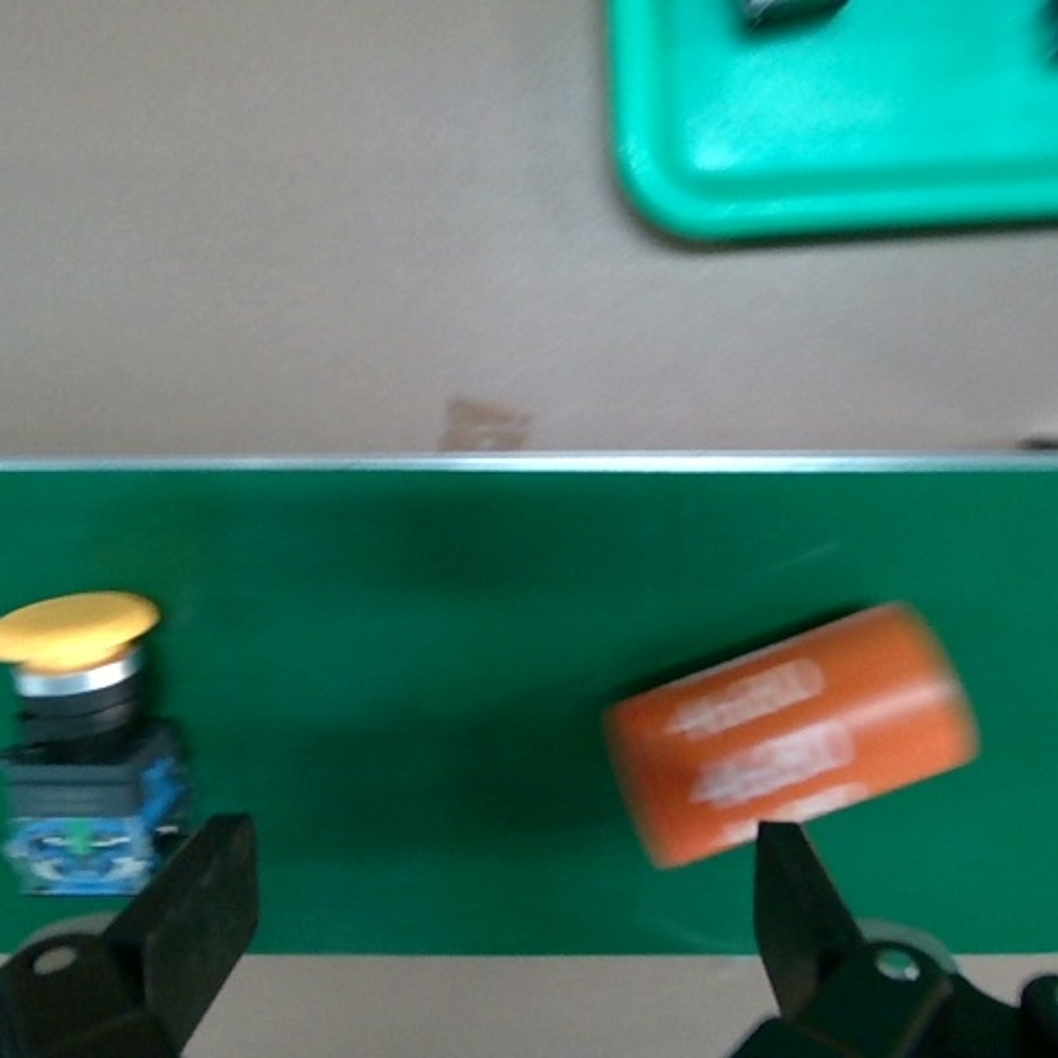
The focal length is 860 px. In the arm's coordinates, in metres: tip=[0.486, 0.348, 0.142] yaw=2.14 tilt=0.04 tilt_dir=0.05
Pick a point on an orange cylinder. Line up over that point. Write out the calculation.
Orange cylinder: pixel (840, 715)
Spot straight below the gripper: (534, 701)
Offset right in the image: about 0.078 m
Offset up in the image: about 0.006 m
Image right, in the arm's axes = (cos(yaw), sin(yaw)) = (cos(2.14), sin(2.14)) = (-0.539, 0.842)
Image up, in the arm's axes = (-sin(yaw), cos(yaw)) = (-0.842, -0.539)
Move = offset right * image right + offset up * image up = 0.078 * (-0.539, 0.842) + 0.006 * (-0.842, -0.539) = (-0.047, 0.062) m
New position = tip + move = (0.486, 0.348) + (-0.047, 0.062) = (0.439, 0.410) m
Distance to move = sqrt((-0.047)^2 + 0.062^2) = 0.078 m
Lined up before the move (within 0.02 m)? 0.078 >= 0.02, so no
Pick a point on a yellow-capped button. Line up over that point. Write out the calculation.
Yellow-capped button: pixel (71, 633)
Spot straight below the gripper: (534, 701)
Offset right in the image: about -0.117 m
Offset up in the image: about 0.027 m
Image right, in the arm's axes = (cos(yaw), sin(yaw)) = (cos(2.14), sin(2.14)) = (-0.539, 0.842)
Image up, in the arm's axes = (-sin(yaw), cos(yaw)) = (-0.842, -0.539)
Move = offset right * image right + offset up * image up = -0.117 * (-0.539, 0.842) + 0.027 * (-0.842, -0.539) = (0.040, -0.113) m
New position = tip + move = (0.486, 0.348) + (0.040, -0.113) = (0.526, 0.235) m
Distance to move = sqrt(0.040^2 + (-0.113)^2) = 0.120 m
Lined up before the move (within 0.02 m)? 0.120 >= 0.02, so no
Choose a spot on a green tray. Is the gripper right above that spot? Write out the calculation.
Green tray: pixel (895, 111)
Spot straight below the gripper: (534, 701)
Offset right in the image: about 0.118 m
Offset up in the image: about 0.177 m
Image right, in the arm's axes = (cos(yaw), sin(yaw)) = (cos(2.14), sin(2.14)) = (-0.539, 0.842)
Image up, in the arm's axes = (-sin(yaw), cos(yaw)) = (-0.842, -0.539)
Move = offset right * image right + offset up * image up = 0.118 * (-0.539, 0.842) + 0.177 * (-0.842, -0.539) = (-0.213, 0.004) m
New position = tip + move = (0.486, 0.348) + (-0.213, 0.004) = (0.273, 0.352) m
Distance to move = sqrt((-0.213)^2 + 0.004^2) = 0.213 m
Lined up (within 0.02 m)? 0.213 >= 0.02, so no
